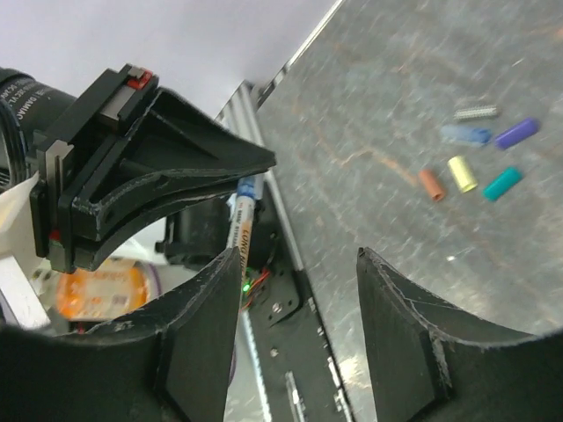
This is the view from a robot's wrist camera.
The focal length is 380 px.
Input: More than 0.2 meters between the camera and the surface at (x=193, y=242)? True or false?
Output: True
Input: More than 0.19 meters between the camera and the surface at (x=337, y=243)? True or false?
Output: True
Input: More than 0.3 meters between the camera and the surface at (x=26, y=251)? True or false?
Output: False
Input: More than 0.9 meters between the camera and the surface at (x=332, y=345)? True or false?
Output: False
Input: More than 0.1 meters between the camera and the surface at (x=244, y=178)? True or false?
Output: True
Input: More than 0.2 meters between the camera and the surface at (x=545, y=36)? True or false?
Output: True
